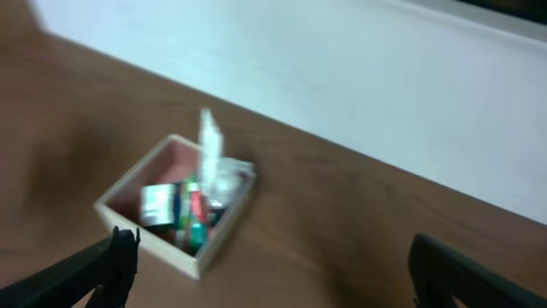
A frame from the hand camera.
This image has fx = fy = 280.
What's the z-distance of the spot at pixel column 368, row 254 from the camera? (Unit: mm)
558 millimeters

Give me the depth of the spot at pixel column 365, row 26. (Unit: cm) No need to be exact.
54 centimeters

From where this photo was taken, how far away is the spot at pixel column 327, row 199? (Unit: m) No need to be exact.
0.63 meters

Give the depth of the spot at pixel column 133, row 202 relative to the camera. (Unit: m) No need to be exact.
0.53 meters

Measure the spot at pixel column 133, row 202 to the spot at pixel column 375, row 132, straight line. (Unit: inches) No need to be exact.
22 inches

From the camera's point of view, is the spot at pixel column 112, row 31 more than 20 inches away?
Yes

